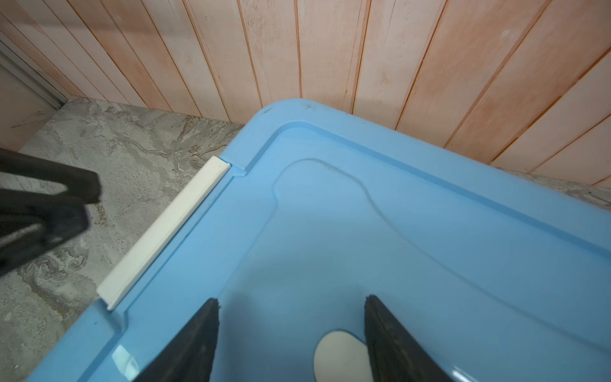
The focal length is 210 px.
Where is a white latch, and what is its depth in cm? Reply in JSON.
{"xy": [165, 231], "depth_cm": 12.2}
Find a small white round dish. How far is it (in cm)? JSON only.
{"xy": [340, 359], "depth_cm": 8.9}
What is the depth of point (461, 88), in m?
0.241
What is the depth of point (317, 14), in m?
0.228
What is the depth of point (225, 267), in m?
0.113
